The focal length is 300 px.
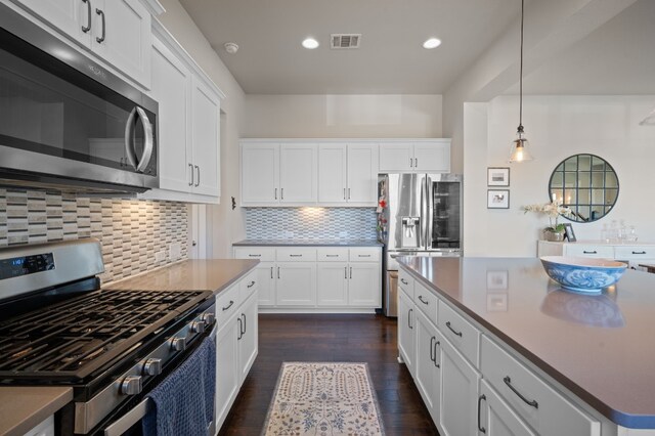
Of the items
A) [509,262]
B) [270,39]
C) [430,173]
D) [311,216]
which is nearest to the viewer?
[509,262]

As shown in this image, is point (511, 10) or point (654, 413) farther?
point (511, 10)

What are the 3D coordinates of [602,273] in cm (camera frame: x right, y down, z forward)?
(129, 26, 143)

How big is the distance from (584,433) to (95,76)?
1.73 m

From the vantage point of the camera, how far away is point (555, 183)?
4.41m

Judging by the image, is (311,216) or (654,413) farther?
(311,216)

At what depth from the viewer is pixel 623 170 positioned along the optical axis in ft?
14.5

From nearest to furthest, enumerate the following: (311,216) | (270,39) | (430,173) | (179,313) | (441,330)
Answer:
(179,313)
(441,330)
(270,39)
(430,173)
(311,216)

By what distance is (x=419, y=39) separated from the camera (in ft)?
9.82

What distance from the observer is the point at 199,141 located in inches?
81.0

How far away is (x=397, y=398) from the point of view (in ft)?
7.03

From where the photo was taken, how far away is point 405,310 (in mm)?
2400

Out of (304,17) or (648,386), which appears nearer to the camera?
(648,386)

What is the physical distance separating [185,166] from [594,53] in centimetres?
415

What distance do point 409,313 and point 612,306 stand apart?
1200mm

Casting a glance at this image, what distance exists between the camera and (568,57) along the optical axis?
329 centimetres

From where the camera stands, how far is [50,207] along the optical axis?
1.32 m

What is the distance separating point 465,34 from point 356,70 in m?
1.21

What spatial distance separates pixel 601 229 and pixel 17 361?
5.98m

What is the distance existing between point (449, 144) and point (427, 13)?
189cm

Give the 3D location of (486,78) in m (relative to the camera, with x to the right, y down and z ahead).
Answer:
(1.66, -1.46, 3.18)

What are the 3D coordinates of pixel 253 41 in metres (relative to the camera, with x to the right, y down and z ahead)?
(-0.74, -1.76, 3.04)

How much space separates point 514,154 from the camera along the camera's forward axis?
8.32 ft
